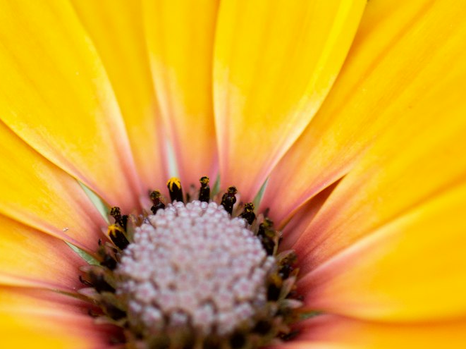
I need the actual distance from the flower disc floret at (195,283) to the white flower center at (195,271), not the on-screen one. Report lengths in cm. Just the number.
0.1
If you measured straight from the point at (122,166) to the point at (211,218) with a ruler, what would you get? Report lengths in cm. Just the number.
0.8
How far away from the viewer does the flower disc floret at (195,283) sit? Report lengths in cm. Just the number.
10.0
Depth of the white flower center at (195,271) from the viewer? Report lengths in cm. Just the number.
10.1
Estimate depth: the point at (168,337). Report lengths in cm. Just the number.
9.9
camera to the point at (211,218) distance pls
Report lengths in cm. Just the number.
10.4
